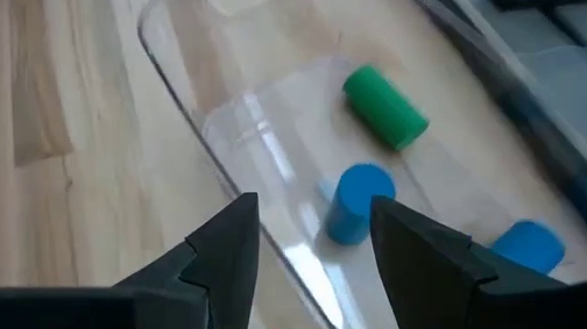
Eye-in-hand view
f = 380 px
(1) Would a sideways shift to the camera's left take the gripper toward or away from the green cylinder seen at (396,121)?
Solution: away from
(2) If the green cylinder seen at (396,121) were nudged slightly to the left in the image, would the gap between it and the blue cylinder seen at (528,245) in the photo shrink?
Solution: no
